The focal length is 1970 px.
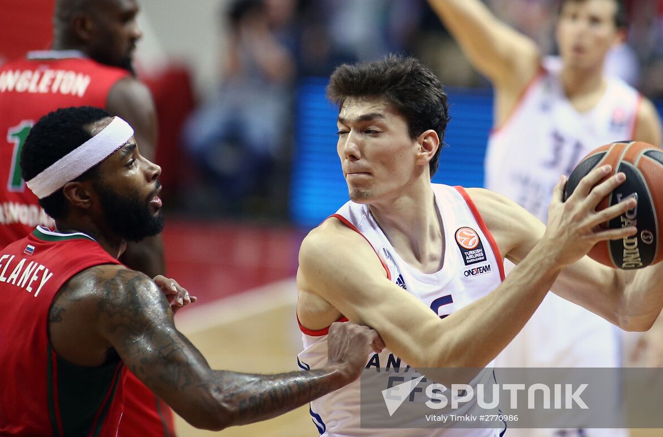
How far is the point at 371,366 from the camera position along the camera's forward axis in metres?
6.51

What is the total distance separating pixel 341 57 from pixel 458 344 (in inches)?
687

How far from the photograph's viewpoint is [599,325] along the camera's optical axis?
9928mm

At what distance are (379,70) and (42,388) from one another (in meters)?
1.65

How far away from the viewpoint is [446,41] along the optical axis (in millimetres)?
22928

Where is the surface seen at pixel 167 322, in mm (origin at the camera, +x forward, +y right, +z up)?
(5421, -451, -287)

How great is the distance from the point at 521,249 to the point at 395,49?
16.8 metres

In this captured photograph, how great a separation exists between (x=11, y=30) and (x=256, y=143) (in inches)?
378

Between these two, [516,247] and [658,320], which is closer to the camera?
[516,247]

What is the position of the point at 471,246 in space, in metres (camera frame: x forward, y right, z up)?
(6.58, 0.47, -0.09)

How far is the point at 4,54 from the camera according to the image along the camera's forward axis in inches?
577

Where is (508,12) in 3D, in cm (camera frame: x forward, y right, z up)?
(2213, 199, 232)

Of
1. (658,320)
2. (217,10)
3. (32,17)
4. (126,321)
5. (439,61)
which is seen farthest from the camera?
(217,10)

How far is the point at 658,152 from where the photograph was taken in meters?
6.17

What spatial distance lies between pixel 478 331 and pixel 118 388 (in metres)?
1.15

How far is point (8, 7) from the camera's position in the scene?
47.3 ft

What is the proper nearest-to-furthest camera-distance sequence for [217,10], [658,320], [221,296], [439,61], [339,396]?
1. [339,396]
2. [658,320]
3. [221,296]
4. [439,61]
5. [217,10]

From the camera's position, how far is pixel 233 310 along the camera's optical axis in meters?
18.0

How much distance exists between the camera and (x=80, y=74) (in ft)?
27.2

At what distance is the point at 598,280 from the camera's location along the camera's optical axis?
6.71m

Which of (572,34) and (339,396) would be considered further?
(572,34)

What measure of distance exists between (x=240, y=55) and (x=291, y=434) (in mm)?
12374

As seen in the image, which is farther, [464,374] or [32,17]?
[32,17]
